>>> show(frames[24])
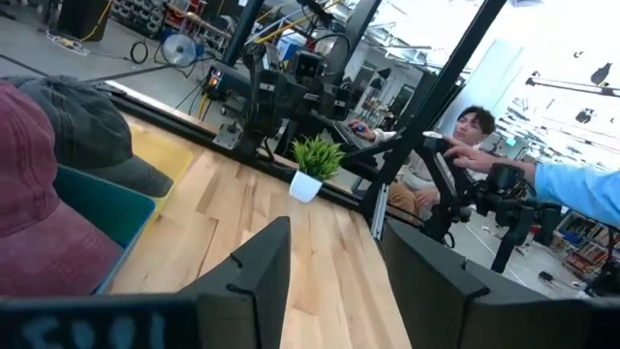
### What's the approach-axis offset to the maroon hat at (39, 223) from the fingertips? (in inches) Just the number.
5.5

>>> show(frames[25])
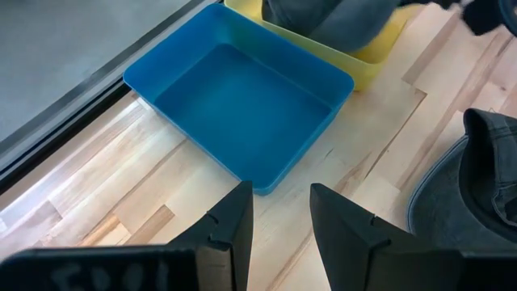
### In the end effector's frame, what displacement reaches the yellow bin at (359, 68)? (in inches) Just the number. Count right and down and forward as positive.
[4.8, -1.4, 10.5]

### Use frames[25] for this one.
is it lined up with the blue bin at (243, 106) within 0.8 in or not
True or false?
false

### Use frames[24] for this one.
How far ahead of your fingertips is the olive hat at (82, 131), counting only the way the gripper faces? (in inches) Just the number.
10.9

